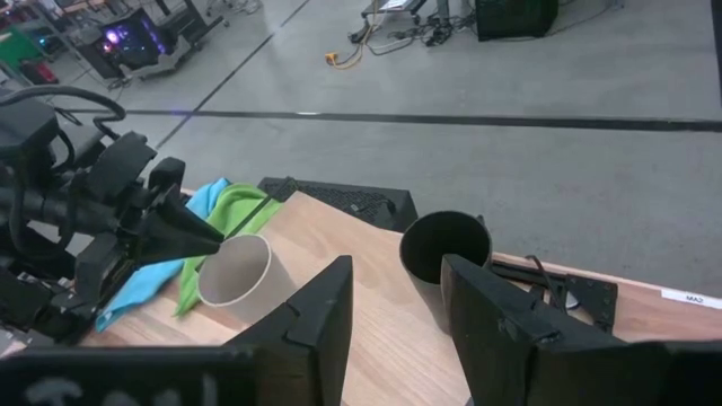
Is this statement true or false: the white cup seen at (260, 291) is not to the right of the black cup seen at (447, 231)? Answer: true
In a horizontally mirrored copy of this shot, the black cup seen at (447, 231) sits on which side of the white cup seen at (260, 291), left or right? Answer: left
